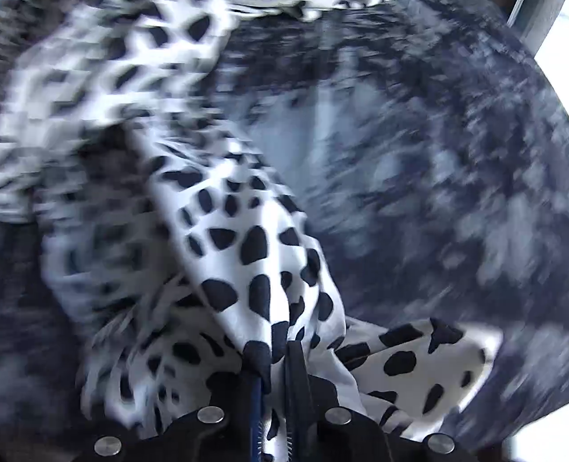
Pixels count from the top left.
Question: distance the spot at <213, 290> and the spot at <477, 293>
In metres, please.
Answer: 0.12 metres

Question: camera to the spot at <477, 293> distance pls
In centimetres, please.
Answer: 14 centimetres

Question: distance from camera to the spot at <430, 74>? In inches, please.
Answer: 7 inches

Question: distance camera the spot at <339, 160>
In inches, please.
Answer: 7 inches

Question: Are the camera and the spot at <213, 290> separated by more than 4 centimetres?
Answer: yes

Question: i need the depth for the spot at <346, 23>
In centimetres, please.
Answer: 21 centimetres

